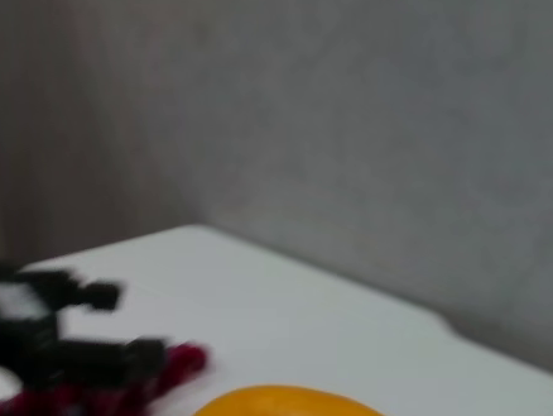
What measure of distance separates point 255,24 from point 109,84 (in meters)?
0.34

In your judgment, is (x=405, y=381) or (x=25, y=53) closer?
(x=405, y=381)

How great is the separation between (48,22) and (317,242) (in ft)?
1.94

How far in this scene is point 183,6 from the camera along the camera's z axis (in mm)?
877

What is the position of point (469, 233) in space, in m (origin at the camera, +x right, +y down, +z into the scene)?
(0.165, 0.022, 0.650)

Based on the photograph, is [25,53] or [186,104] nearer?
[186,104]

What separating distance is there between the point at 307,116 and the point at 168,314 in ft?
0.78

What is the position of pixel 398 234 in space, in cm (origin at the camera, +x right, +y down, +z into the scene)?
(11.5, 2.5, 71.4)

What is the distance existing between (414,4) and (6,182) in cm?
104.8

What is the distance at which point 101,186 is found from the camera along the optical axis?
1.17 metres

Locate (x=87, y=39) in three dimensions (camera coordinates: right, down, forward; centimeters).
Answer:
(-25.7, -22.9, 107.3)

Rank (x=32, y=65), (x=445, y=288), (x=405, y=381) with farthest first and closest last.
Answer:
(x=32, y=65) → (x=445, y=288) → (x=405, y=381)

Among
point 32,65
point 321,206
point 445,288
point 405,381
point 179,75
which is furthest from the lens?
point 32,65

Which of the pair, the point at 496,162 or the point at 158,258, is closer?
the point at 496,162

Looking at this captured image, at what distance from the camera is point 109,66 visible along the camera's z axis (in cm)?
104.5

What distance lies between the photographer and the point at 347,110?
28.38 inches

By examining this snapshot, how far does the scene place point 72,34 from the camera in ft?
3.62

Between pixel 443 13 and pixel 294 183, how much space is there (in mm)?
261

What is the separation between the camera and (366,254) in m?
0.76

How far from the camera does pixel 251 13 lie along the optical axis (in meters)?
0.79

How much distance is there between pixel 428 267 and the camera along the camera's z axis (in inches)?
27.39

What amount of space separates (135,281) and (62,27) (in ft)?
1.60

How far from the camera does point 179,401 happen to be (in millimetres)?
571
